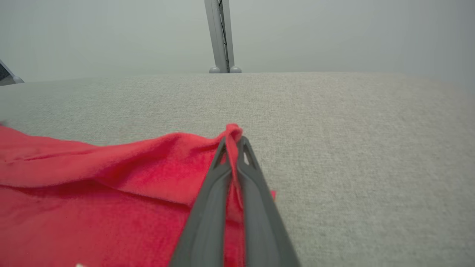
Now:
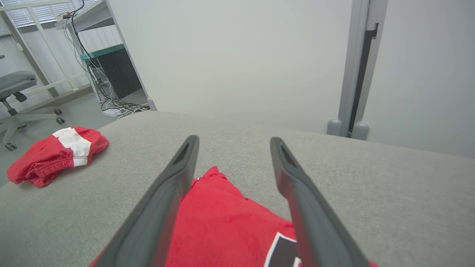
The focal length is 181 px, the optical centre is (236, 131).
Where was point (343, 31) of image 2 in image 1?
out of view
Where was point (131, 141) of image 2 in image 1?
out of view
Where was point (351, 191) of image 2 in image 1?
[166, 105]
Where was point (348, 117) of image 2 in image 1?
[224, 64]
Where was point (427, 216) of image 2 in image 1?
[216, 109]
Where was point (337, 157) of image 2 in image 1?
[171, 85]
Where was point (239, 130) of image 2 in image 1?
[91, 82]
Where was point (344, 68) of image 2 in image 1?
[206, 13]
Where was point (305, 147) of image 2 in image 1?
[148, 83]
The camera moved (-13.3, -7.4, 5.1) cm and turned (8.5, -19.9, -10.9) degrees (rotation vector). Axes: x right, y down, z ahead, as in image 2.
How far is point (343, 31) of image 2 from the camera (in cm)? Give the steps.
Match in image 1: out of view, so can't triangulate
Depth ≈ 42.7 cm
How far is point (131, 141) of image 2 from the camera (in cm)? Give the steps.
Match in image 1: out of view, so can't triangulate
Depth ≈ 39.0 cm
